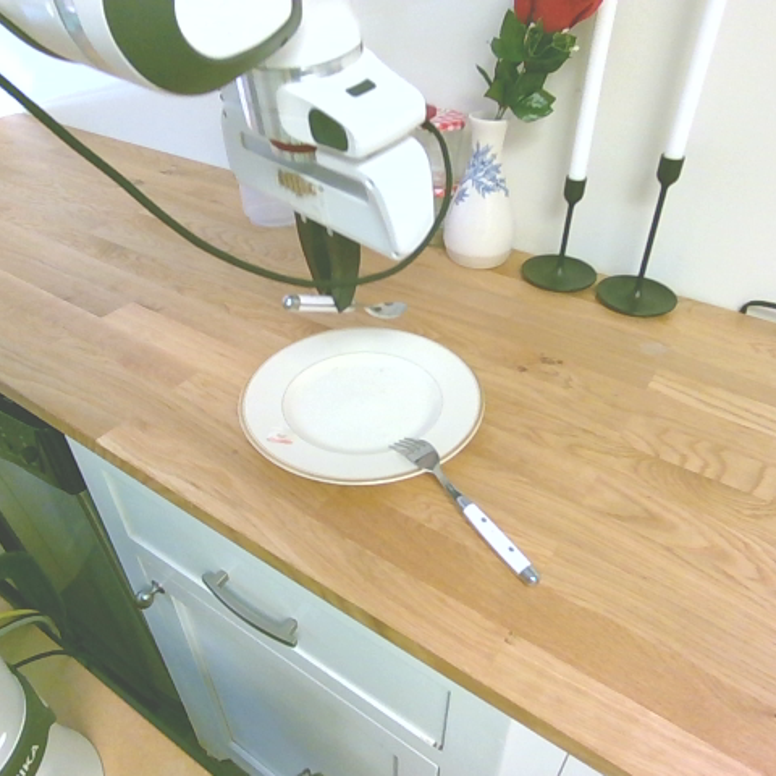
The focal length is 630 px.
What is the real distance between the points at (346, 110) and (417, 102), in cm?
4.9
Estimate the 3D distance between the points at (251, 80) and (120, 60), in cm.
9.7
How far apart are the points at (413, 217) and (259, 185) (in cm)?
15.9
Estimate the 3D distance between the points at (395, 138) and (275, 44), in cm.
9.2
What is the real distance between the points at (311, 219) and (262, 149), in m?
0.063
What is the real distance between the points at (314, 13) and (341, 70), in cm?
3.7
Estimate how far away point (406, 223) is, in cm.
42.9
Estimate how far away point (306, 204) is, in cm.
48.5
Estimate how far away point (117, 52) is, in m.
0.318
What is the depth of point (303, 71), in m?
0.389
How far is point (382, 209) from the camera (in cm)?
41.5
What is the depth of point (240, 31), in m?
0.321
